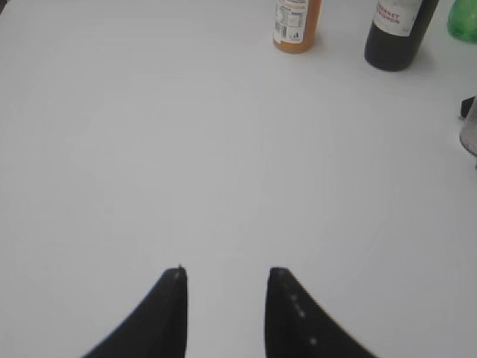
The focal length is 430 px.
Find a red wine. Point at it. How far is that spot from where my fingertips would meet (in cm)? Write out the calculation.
Where the fingertips would meet: pixel (226, 303), depth ~ 12.0 cm
Red wine: pixel (404, 10), depth ~ 45.0 cm
Forward = object depth - fingertip depth = 45.0 - 12.0 = 33.0 cm
Right of the fingertips ~ 19.1 cm
Down from the fingertips ~ -21.6 cm
Distance = sqrt(forward**2 + right**2 + down**2) = sqrt(33.0**2 + 19.1**2 + (-21.6)**2) = 43.8 cm
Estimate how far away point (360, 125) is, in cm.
46.0
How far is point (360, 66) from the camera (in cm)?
52.5
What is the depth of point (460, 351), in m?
0.314
